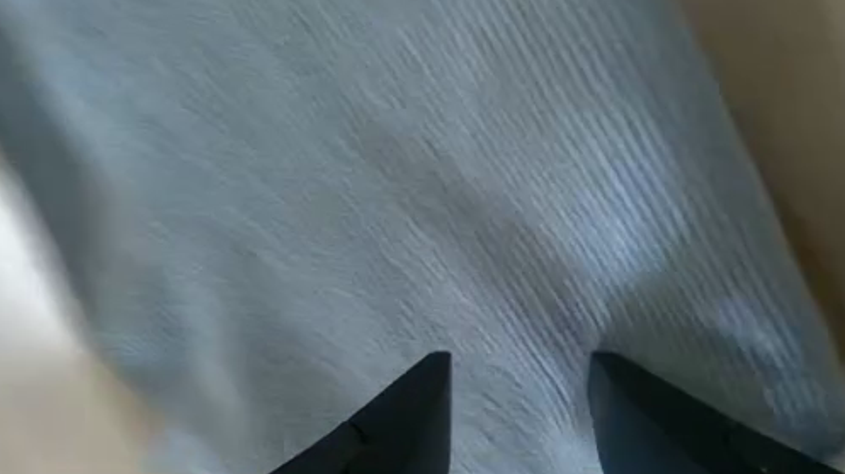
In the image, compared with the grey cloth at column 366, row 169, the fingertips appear lower.
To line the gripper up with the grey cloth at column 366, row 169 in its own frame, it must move 38 mm up.
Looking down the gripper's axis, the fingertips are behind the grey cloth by 24 mm.
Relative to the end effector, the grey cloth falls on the left.
